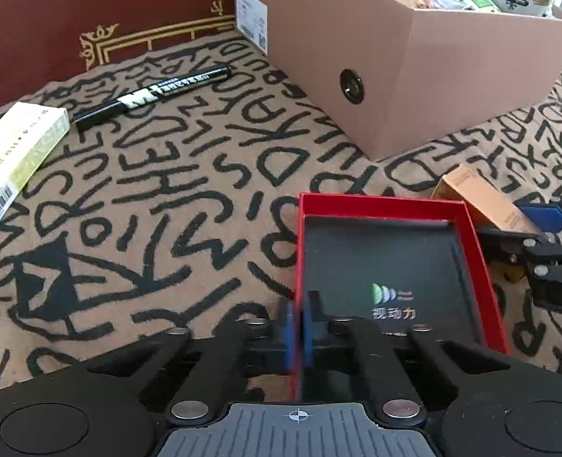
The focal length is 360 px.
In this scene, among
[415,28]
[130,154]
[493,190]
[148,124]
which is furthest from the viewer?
[148,124]

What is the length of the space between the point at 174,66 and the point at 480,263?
317 mm

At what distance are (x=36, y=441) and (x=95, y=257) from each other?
159 mm

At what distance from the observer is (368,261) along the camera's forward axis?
18.0 centimetres

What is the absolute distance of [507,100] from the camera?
283 mm

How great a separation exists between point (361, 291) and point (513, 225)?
10.8 centimetres

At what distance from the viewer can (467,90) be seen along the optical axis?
0.234 metres

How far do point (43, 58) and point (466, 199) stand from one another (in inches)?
17.23

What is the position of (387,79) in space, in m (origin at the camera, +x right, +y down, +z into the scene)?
(0.065, -0.091, 0.200)

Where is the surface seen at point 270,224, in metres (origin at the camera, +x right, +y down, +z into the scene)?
(-0.006, -0.002, 0.206)

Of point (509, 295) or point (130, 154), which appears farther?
point (130, 154)

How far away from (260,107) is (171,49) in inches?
6.47

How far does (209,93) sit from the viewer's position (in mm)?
290

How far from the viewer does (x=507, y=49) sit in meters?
0.214

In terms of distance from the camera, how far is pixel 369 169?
0.786 ft

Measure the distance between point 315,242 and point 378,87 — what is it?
0.355ft

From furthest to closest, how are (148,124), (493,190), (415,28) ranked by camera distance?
(148,124), (493,190), (415,28)

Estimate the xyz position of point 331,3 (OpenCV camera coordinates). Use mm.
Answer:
(34, -154, 211)

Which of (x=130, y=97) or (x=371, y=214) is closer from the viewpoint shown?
(x=371, y=214)

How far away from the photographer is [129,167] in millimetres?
231

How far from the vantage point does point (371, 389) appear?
6.6 centimetres

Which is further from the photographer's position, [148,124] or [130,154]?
[148,124]

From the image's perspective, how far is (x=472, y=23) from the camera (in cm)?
17.5
